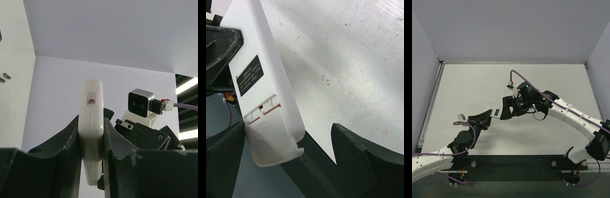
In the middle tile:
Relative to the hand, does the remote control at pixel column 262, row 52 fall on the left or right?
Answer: left
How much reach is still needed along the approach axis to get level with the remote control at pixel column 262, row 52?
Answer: approximately 2.4 cm
